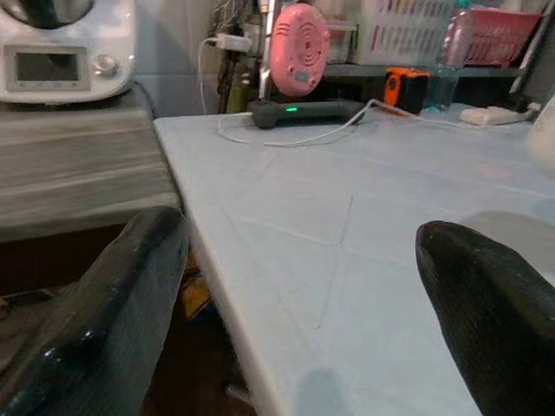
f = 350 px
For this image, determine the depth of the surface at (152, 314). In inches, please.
The surface at (152, 314) appears at a camera distance of 2.9 inches.
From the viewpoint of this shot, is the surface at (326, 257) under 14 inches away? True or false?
True.
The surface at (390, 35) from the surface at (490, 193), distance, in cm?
The vector from the surface at (390, 35) to the surface at (490, 193) has a length of 47.5 centimeters.
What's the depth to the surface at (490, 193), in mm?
The camera is separated from the surface at (490, 193) by 375 millimeters.
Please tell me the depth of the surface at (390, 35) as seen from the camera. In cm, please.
The surface at (390, 35) sits 71.0 centimeters from the camera.
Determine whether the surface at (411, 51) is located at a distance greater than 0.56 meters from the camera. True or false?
True.
